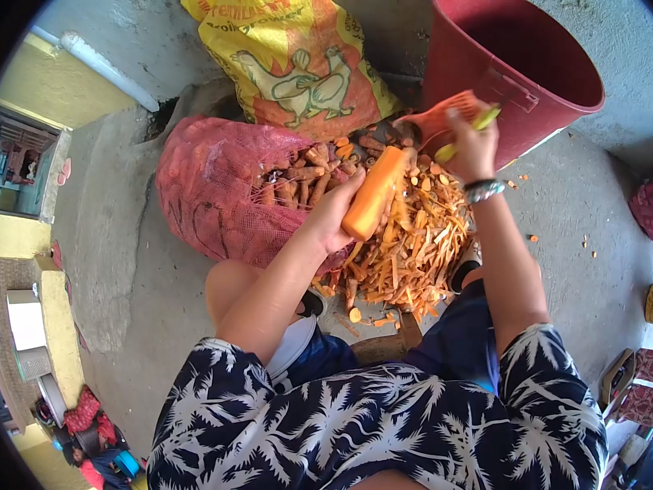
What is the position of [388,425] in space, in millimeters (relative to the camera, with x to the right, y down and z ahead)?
(52, 161, 175)

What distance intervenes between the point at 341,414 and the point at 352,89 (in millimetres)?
740

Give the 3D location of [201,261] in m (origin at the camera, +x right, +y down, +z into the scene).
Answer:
(-0.512, 0.063, 0.938)

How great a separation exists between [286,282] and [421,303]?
0.570 metres

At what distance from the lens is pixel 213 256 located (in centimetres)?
70.2

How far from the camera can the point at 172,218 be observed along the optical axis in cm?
68.0

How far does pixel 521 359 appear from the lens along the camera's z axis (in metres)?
0.187

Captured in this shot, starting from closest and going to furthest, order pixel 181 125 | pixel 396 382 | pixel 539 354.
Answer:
pixel 539 354 < pixel 396 382 < pixel 181 125

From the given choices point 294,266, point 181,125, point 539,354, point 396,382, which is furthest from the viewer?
point 181,125

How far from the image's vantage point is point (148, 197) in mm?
1015

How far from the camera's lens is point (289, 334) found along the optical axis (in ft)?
1.225

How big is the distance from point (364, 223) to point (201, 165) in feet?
1.869

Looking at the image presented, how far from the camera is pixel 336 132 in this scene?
72.4 centimetres

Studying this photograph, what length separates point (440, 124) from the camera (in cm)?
29.0

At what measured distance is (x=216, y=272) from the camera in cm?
37.6

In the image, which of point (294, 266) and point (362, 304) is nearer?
point (294, 266)

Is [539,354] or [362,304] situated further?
[362,304]

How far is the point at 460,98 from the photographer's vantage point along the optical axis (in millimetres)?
263

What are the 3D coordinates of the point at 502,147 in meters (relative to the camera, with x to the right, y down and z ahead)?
(0.427, -0.244, 0.472)

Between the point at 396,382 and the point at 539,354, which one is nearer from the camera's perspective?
the point at 539,354

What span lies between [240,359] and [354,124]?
27.95 inches

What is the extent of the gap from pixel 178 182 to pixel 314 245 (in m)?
0.558

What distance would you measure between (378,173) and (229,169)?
1.615 feet
